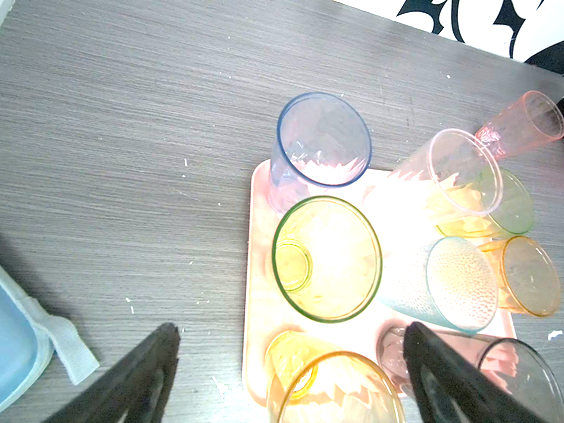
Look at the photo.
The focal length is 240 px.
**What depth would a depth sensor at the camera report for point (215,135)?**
0.326 meters

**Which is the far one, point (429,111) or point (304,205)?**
point (429,111)

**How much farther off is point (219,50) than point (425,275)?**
0.153 meters

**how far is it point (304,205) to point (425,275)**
0.130 meters

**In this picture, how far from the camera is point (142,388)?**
0.079 meters

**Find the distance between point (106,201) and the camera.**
0.277 meters

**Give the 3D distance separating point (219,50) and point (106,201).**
0.261 meters

